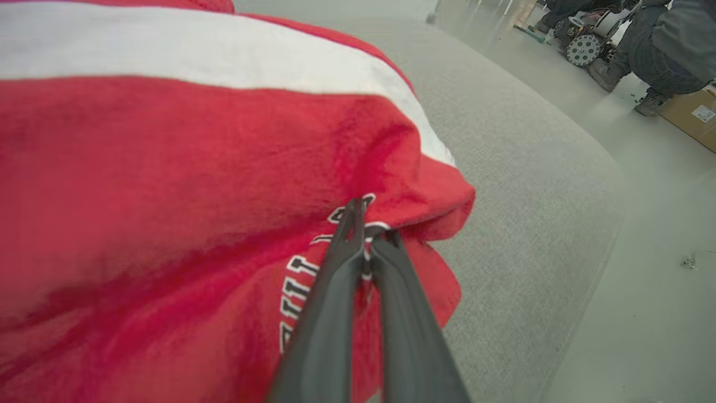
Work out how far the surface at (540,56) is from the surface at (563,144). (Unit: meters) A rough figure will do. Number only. 2.11
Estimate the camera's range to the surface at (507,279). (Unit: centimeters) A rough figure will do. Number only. 20
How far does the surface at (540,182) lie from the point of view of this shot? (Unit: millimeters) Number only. 286
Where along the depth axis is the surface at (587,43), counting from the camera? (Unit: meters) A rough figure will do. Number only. 1.80
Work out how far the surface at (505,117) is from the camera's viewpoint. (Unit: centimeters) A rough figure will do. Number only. 34
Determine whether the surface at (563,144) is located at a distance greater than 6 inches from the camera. yes
